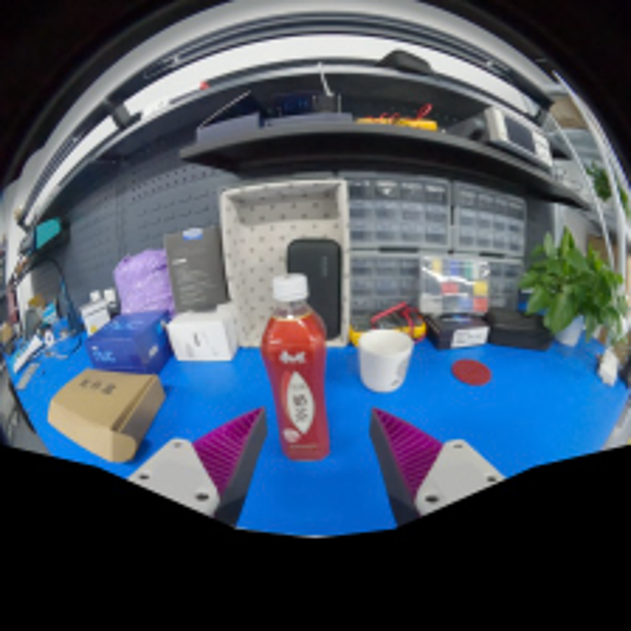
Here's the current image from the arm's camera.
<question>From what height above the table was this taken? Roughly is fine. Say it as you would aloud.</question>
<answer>Eleven inches</answer>
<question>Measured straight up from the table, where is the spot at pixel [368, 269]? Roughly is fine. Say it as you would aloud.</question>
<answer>Six inches</answer>
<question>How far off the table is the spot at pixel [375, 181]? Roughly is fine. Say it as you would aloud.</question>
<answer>Fourteen inches</answer>
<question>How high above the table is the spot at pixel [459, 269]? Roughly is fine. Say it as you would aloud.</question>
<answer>Seven inches</answer>
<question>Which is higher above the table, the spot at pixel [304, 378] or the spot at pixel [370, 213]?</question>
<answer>The spot at pixel [370, 213]</answer>
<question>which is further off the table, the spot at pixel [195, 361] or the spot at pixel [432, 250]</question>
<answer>The spot at pixel [432, 250]</answer>
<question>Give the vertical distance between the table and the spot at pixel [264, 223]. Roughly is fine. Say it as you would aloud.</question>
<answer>Eleven inches</answer>
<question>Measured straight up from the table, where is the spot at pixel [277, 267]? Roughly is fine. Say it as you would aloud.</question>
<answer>Seven inches</answer>
